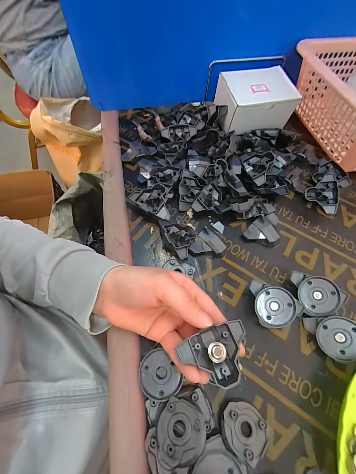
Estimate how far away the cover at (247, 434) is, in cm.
18.3
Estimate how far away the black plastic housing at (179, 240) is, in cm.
26.7
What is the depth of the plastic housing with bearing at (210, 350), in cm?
16.8
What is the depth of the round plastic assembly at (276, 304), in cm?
23.1
